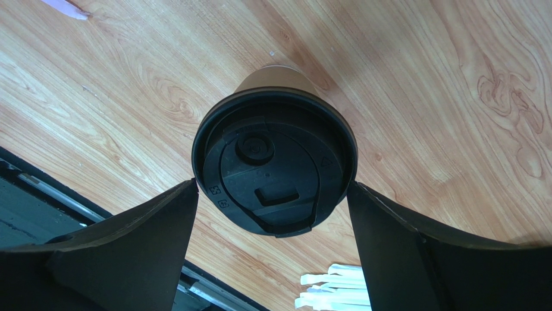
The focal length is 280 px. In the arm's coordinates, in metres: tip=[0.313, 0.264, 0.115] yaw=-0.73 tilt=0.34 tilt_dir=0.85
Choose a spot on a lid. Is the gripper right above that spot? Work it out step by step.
Lid: pixel (274, 156)
Going straight down, the gripper lands at: (271, 186)
Gap right in the image: about 0.002 m
Gap up in the image: about 0.023 m
Image right, in the arm's axes = (cos(yaw), sin(yaw)) = (cos(-0.73), sin(-0.73)) = (0.745, -0.667)
Image up, in the arm's axes = (-sin(yaw), cos(yaw)) = (0.667, 0.745)
Move = gap right * image right + gap up * image up = 0.002 * (0.745, -0.667) + 0.023 * (0.667, 0.745) = (0.017, 0.016) m
Goal = tip + move = (0.313, 0.264) + (0.017, 0.016) = (0.330, 0.280) m
Distance to move = sqrt(0.017^2 + 0.016^2) = 0.023 m
Lined up (within 0.02 m)? 0.023 >= 0.02, so no
